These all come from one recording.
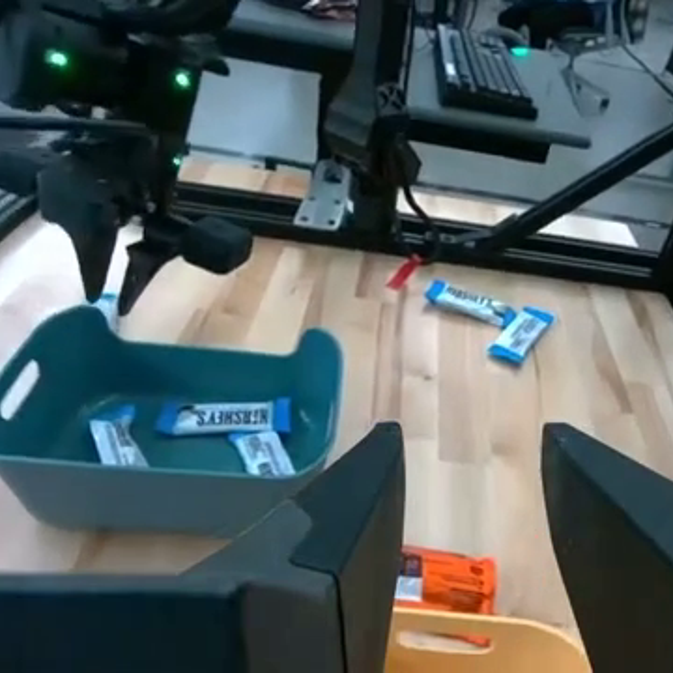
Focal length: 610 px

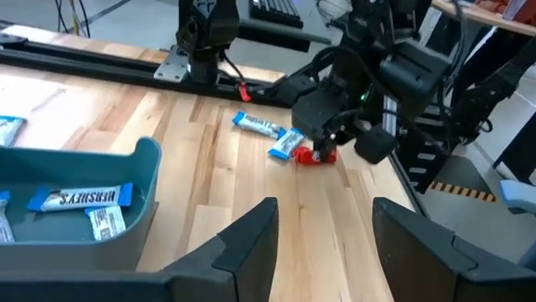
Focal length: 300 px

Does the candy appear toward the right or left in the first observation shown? left
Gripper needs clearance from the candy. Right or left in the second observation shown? right
